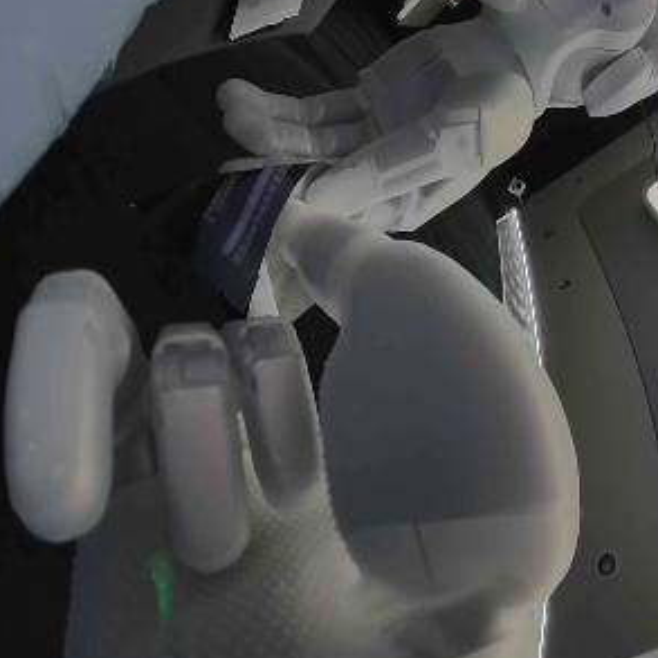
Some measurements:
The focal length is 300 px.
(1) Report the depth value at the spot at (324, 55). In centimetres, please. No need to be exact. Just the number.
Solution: 120
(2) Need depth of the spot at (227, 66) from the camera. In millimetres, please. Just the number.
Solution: 767
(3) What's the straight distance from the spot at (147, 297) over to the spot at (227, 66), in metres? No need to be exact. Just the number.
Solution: 0.67
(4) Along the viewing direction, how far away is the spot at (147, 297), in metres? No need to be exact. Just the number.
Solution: 0.50
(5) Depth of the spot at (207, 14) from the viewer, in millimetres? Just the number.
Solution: 251
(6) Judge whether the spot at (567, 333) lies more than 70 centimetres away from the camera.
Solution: yes
